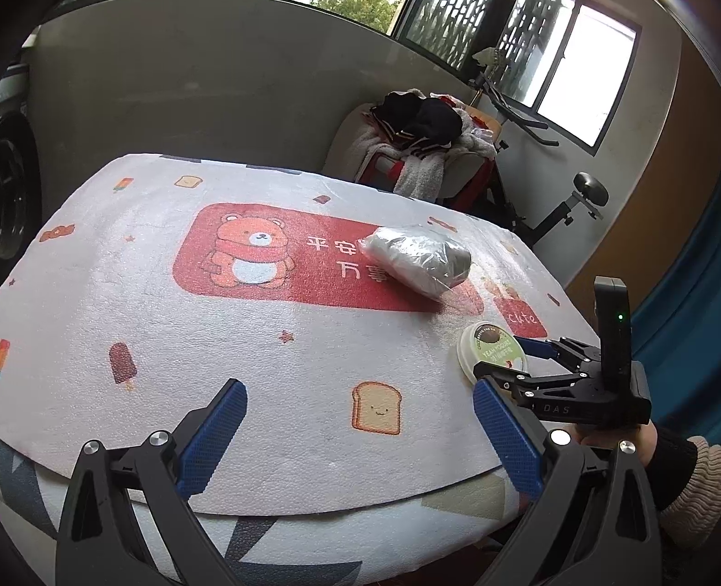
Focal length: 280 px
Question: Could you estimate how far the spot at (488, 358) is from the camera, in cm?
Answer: 25.5 cm

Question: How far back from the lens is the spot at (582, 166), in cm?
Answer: 106.6 cm

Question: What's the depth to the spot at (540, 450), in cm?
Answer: 6.2 cm

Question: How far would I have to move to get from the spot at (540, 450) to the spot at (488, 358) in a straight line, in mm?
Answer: 206 mm

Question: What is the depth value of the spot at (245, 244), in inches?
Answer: 11.5 in

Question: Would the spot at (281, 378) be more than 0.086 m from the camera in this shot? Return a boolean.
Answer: true

